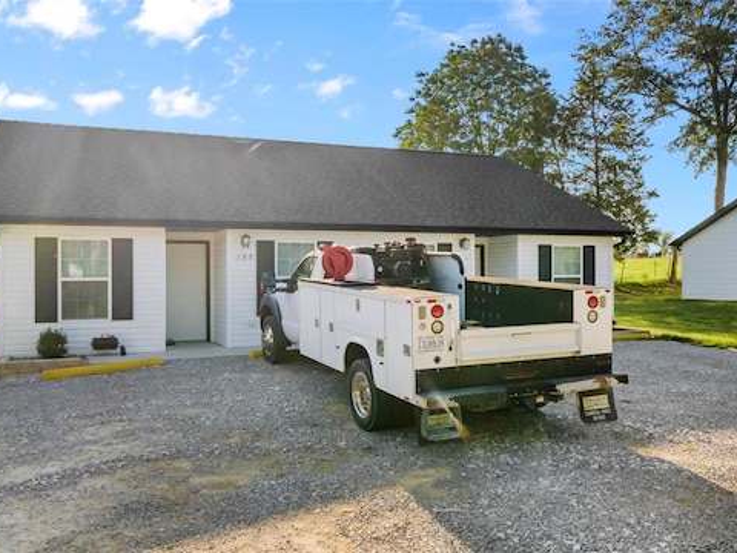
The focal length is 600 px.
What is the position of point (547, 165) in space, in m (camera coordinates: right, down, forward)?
(11.22, -6.99, 38.40)

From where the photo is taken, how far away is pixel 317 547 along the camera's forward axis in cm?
395

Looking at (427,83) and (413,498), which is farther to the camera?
(427,83)

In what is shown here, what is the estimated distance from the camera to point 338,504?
15.2 feet

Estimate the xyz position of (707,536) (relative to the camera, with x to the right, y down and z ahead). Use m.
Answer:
(2.25, 1.73, 4.10)

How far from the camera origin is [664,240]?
5298 cm

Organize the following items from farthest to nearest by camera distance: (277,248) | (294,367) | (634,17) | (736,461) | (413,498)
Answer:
(634,17) > (277,248) > (294,367) > (736,461) > (413,498)

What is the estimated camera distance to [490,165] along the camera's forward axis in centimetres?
2055

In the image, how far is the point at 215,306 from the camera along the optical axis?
543 inches

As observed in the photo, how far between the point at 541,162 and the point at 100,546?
3655 cm

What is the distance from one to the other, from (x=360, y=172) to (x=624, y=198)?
25355mm

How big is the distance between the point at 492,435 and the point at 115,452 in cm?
386

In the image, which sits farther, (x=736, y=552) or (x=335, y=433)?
(x=335, y=433)

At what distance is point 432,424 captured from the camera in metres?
5.61

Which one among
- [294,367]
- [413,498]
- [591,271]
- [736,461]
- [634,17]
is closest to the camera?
[413,498]

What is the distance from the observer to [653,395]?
840 cm

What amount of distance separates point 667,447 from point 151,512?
4840mm

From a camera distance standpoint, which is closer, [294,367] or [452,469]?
[452,469]

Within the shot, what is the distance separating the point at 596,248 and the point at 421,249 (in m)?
10.0

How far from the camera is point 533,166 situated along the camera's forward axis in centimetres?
3707

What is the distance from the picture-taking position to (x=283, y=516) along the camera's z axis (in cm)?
442

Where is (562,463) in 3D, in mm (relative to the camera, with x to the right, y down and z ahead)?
(1774, 1707, 5595)

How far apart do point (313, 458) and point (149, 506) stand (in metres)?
1.61
